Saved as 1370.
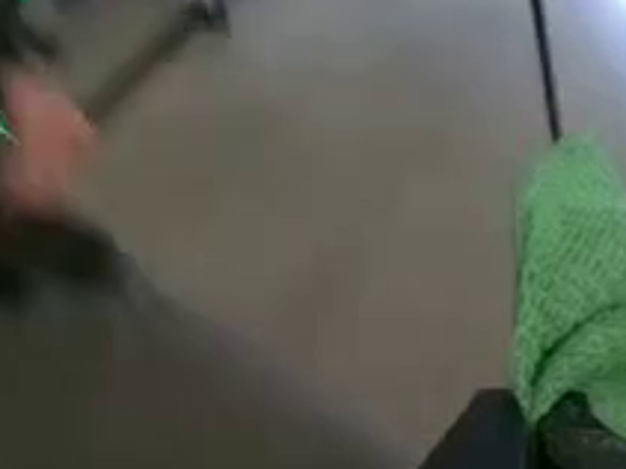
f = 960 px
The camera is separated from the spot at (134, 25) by 2.28 metres.
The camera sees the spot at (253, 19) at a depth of 2.18 metres.
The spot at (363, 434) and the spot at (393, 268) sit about 0.96 metres from each other.
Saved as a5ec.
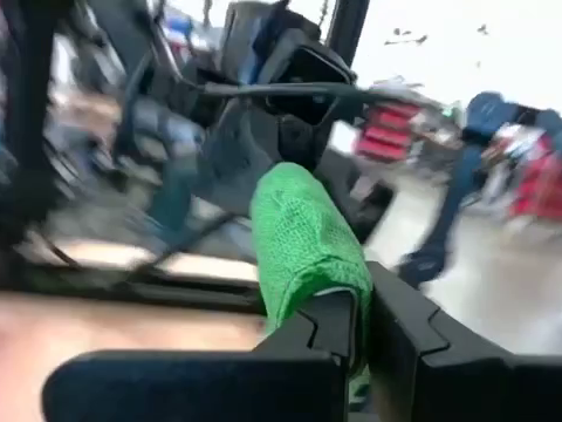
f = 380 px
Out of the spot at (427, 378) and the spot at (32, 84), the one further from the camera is the spot at (32, 84).
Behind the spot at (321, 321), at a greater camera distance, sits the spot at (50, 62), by 0.36 metres.
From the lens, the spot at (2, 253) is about 0.51 metres away.
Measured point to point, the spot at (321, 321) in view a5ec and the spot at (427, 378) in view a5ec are 0.02 metres apart.
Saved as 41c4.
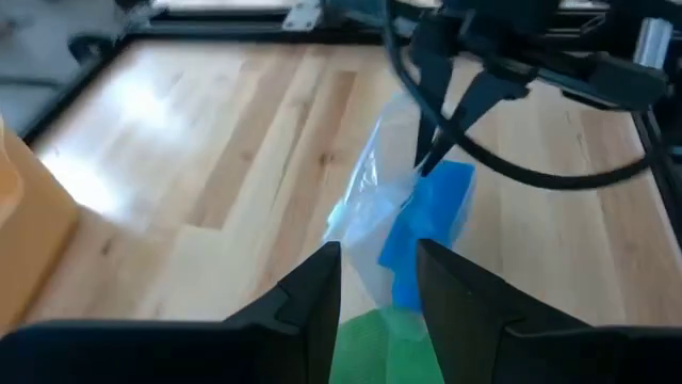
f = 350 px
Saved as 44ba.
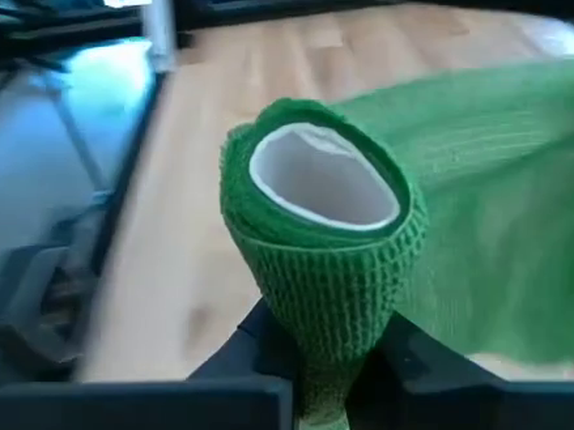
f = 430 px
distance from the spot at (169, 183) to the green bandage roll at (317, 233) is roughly 0.26 metres
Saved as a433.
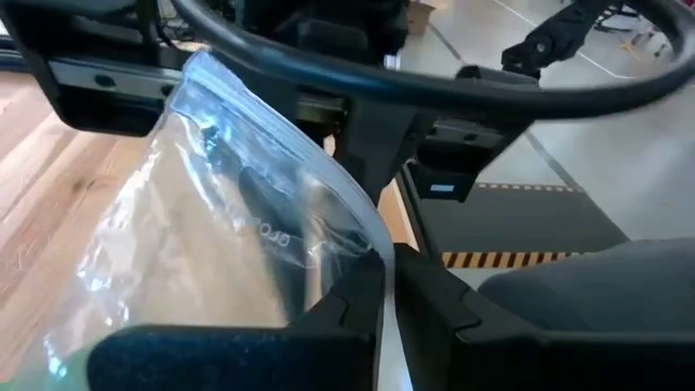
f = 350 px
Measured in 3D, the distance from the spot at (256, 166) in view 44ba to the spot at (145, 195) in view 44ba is 0.24 metres.
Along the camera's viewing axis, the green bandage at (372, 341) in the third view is 0.27 metres out.
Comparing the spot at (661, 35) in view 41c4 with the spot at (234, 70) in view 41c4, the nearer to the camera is the spot at (661, 35) in view 41c4.
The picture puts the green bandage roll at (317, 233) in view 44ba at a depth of 0.06 metres.
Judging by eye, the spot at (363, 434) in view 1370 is 0.55 metres from the camera.
